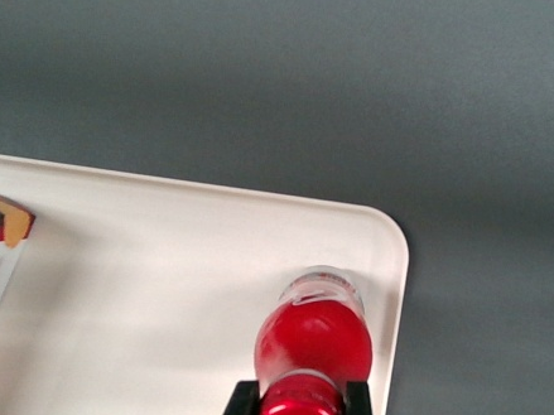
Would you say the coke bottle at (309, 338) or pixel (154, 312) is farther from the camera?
It's pixel (154, 312).
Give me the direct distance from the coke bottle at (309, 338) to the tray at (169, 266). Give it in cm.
Estimated: 19.3 cm.
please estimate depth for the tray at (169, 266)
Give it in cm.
That's 34.8 cm.
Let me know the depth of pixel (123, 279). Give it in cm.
It's 35.1 cm away.
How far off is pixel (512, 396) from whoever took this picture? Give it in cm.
Pixel (512, 396) sits about 31.9 cm away.
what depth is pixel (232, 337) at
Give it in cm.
It's 34.1 cm away.
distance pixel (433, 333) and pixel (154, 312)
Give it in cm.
Somewhere around 19.7 cm.
